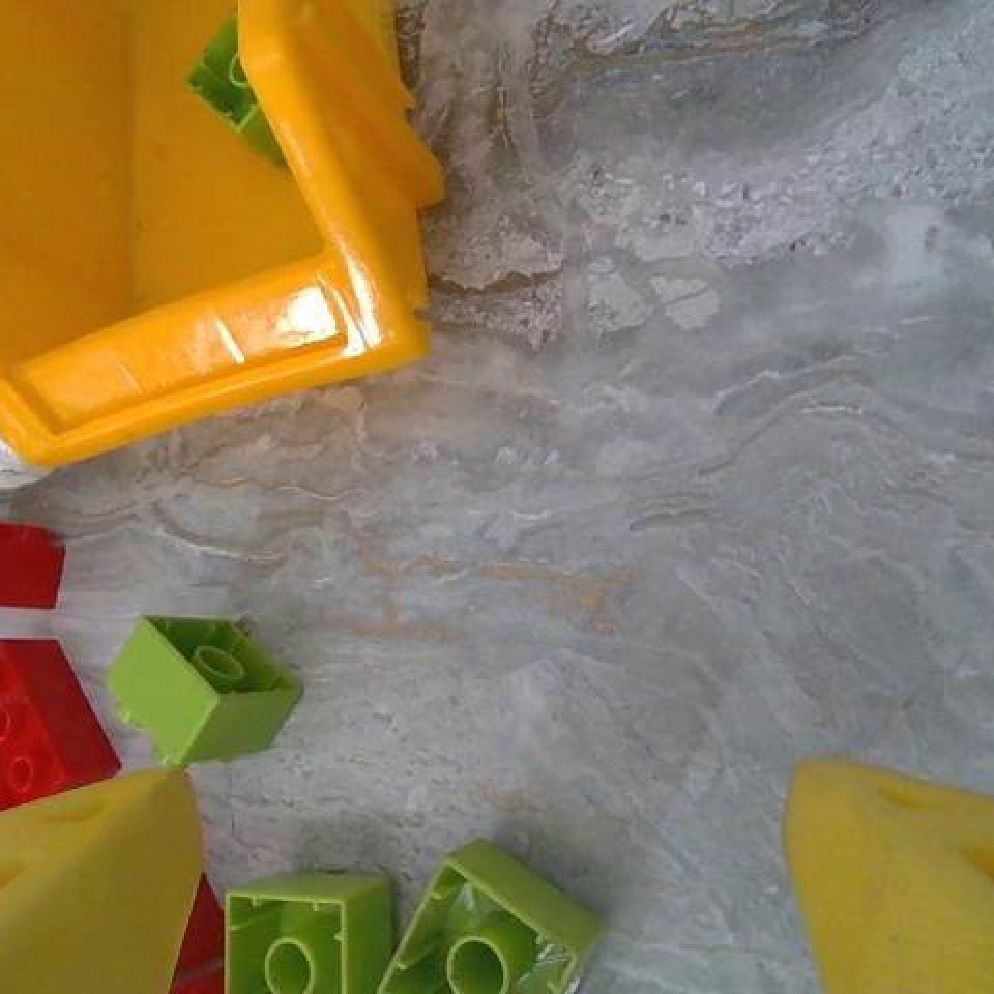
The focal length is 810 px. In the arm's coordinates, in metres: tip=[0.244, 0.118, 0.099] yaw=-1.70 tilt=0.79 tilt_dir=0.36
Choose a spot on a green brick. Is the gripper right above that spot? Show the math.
Green brick: pixel (307, 932)
Going straight down, the gripper lands at: (665, 751)
Error right in the image ≈ -0.076 m
Error up in the image ≈ -0.037 m
Image right, in the arm's axes = (cos(yaw), sin(yaw)) = (cos(-1.70), sin(-1.70)) = (-0.129, -0.992)
Image up, in the arm's axes = (-sin(yaw), cos(yaw)) = (0.992, -0.129)
Move = error right × image right + error up × image up = -0.076 × (-0.129, -0.992) + (-0.037) × (0.992, -0.129) = (-0.027, 0.080) m
Goal = tip + move = (0.244, 0.118) + (-0.027, 0.080) = (0.217, 0.198) m
Length of the move = √((-0.027)² + 0.080²) = 0.084 m
Lined up (within 0.02 m)? 0.084 ≥ 0.02, so no
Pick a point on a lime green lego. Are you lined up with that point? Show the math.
Lime green lego: pixel (193, 682)
Going straight down, the gripper lands at: (665, 751)
Error right in the image ≈ -0.098 m
Error up in the image ≈ 0.016 m
Image right, in the arm's axes = (cos(yaw), sin(yaw)) = (cos(-1.70), sin(-1.70)) = (-0.129, -0.992)
Image up, in the arm's axes = (-sin(yaw), cos(yaw)) = (0.992, -0.129)
Move = error right × image right + error up × image up = -0.098 × (-0.129, -0.992) + 0.016 × (0.992, -0.129) = (0.029, 0.095) m
Goal = tip + move = (0.244, 0.118) + (0.029, 0.095) = (0.273, 0.213) m
Length of the move = √(0.029² + 0.095²) = 0.099 m
Lined up (within 0.02 m)? 0.099 ≥ 0.02, so no
